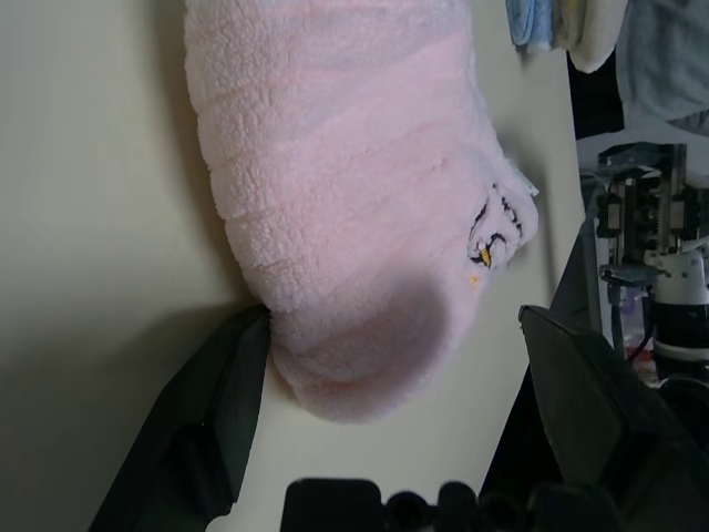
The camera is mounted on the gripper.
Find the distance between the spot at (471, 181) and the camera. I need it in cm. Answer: 15.9 cm
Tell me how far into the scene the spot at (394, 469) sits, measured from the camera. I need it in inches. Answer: 7.7 in
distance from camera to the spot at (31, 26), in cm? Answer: 8.4 cm
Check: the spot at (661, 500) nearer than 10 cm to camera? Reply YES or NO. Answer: YES
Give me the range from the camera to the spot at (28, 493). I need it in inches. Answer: 3.2 in
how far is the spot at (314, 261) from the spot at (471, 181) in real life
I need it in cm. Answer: 7.5 cm
